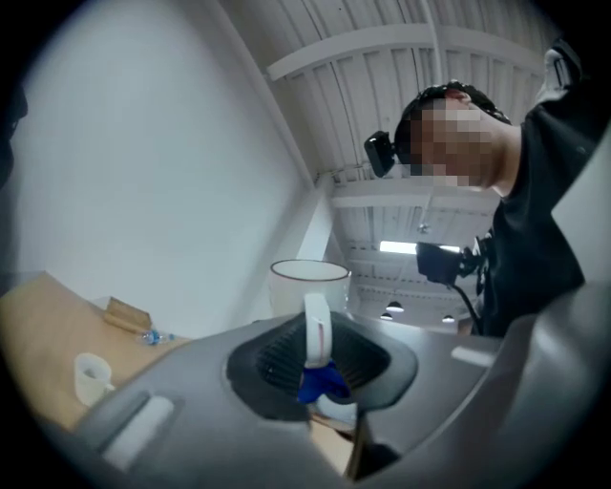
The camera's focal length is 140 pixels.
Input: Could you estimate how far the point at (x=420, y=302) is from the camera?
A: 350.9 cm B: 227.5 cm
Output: A
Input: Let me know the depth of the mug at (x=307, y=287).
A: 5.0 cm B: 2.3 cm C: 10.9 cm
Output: C
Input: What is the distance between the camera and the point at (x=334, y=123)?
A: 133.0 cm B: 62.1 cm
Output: A
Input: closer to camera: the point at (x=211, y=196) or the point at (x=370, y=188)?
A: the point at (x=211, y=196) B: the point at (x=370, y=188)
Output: A
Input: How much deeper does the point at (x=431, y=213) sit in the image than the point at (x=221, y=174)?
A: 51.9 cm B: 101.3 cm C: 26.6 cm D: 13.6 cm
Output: B
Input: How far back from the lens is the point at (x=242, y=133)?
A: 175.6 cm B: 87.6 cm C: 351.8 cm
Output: B
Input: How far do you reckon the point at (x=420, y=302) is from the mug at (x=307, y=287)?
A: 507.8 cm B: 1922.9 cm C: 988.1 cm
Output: A
